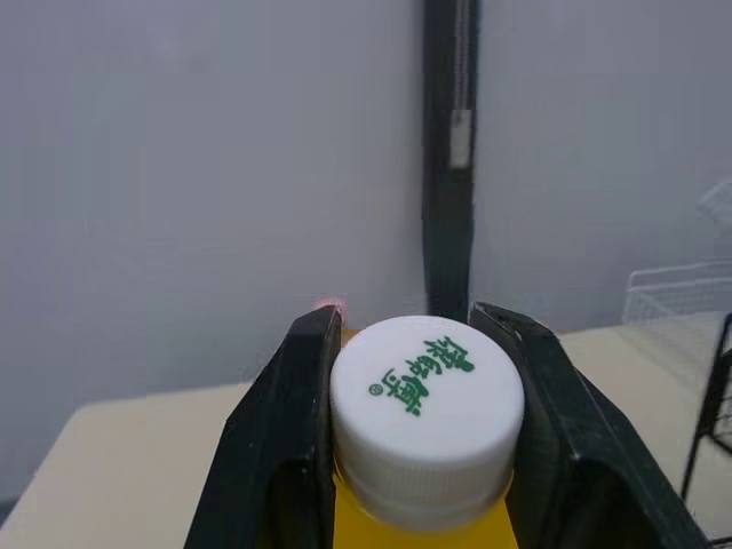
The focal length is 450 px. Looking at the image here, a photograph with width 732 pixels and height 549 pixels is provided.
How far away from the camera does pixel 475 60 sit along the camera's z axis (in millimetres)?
576

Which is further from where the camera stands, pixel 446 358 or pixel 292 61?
pixel 292 61

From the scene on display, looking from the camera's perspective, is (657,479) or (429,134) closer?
(657,479)

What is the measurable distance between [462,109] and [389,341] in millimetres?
576

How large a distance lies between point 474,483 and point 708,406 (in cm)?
25.7

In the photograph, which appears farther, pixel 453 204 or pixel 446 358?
pixel 453 204

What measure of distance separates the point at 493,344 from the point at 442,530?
0.030 meters

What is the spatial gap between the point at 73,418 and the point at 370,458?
57.1cm

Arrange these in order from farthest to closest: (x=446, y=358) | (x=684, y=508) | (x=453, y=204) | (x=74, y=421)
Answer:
(x=453, y=204) → (x=74, y=421) → (x=446, y=358) → (x=684, y=508)

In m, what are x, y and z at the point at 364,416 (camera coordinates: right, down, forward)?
(-0.001, 0.021, 0.066)

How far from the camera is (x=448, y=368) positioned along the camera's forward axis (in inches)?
2.85

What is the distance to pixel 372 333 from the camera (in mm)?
80

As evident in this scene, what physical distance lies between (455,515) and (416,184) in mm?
622

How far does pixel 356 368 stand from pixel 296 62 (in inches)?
22.57

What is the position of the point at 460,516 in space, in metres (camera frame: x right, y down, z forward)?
(0.014, 0.036, 0.067)

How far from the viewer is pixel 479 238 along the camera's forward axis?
0.709 metres

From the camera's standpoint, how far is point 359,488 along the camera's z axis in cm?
6.9

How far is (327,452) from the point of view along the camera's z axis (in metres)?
0.067

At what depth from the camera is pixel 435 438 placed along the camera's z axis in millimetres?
63

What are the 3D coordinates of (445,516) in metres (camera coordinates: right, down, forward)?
(0.011, 0.036, 0.066)

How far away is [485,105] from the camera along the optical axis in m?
0.628

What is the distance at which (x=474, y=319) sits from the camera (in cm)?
8.8

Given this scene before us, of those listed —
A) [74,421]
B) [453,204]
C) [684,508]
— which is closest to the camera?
[684,508]
